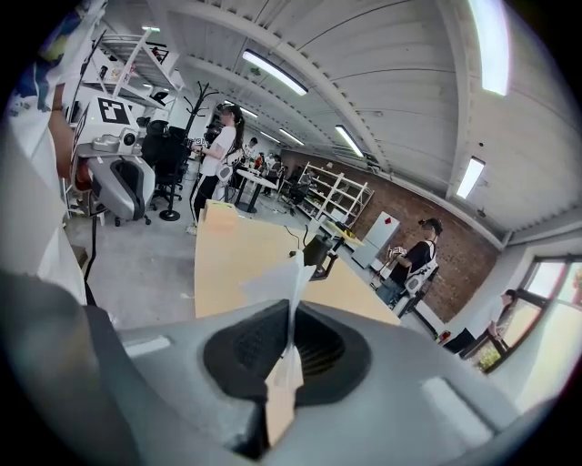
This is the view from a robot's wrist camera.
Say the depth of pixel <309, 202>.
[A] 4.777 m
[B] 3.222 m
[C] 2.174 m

A

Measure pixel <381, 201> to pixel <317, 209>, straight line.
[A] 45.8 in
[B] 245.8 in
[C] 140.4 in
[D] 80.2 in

D

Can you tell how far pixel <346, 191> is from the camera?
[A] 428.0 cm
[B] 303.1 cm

A

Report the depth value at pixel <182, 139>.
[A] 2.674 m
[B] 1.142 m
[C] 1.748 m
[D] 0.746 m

B

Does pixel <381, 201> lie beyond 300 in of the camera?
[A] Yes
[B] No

B

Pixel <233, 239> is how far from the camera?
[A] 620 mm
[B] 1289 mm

A

